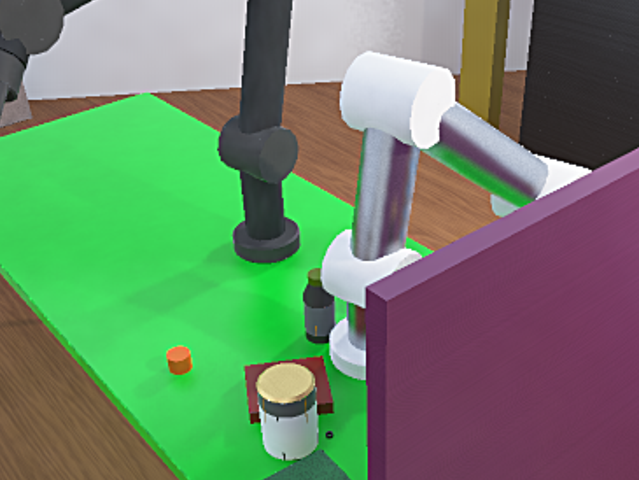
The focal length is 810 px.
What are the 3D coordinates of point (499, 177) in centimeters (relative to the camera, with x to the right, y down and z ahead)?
(24.4, -8.3, 110.9)

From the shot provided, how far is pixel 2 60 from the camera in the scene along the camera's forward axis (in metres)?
1.025

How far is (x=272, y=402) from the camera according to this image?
3.219 ft

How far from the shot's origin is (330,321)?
122.2 centimetres

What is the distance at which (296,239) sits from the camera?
4.757ft

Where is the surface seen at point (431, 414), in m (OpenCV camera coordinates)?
(0.080, 0.125, 0.575)

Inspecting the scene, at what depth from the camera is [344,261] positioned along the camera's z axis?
1.108 m

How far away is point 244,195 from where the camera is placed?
1.410 meters

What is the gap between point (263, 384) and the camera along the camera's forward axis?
100.1cm

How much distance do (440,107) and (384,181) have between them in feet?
0.373

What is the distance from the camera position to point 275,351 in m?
1.228

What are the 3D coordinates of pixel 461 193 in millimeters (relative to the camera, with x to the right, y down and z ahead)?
(498, -161, 2875)

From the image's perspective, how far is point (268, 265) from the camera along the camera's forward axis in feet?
4.702
